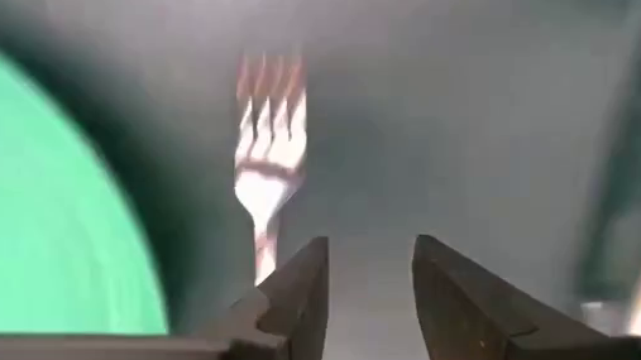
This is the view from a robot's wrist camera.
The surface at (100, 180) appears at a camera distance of 158mm.
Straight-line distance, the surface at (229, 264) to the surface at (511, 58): 155mm.
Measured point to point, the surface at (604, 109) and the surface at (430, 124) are 82mm apart.
